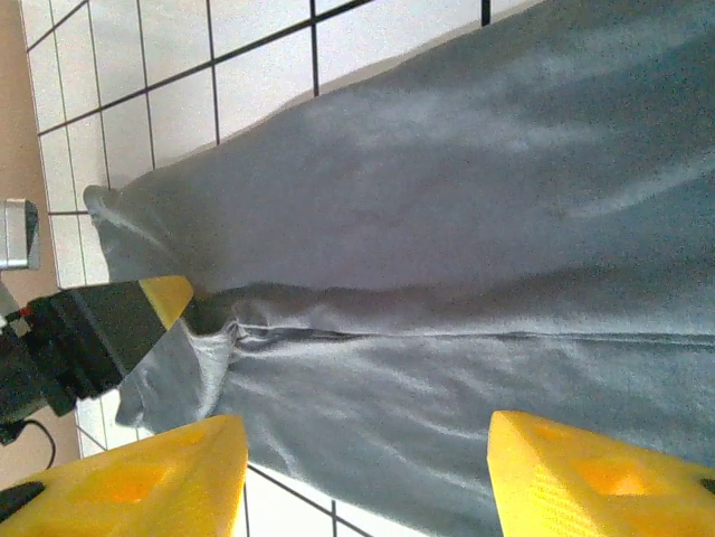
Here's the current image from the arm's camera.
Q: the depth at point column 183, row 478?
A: 6.5 centimetres
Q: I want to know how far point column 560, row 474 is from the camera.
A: 6.4 centimetres
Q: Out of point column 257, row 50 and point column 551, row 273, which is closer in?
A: point column 551, row 273
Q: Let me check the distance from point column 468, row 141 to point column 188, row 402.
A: 32.7 centimetres
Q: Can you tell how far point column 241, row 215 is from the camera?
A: 30.1 centimetres
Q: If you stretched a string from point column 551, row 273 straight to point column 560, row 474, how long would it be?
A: 12.1 centimetres
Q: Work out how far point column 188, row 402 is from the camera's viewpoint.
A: 38.8 centimetres
